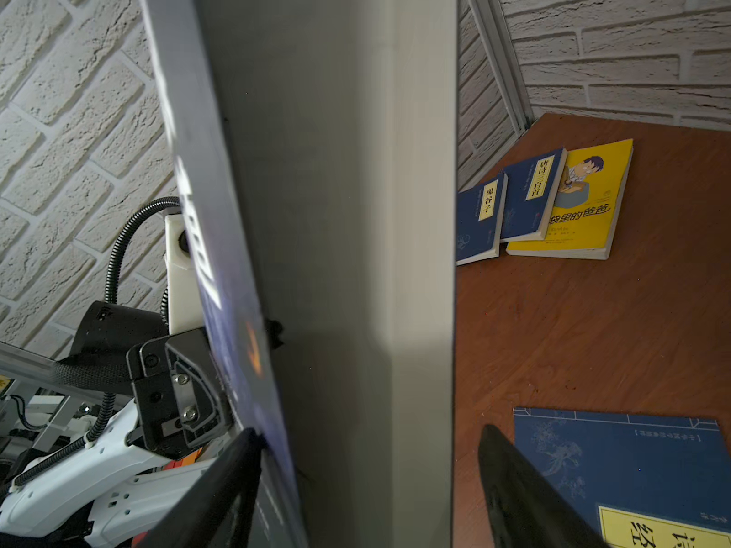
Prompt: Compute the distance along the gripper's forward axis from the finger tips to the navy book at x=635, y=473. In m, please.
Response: 0.134

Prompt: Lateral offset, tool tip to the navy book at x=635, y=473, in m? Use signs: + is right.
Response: +0.265

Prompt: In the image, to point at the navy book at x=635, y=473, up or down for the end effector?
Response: down

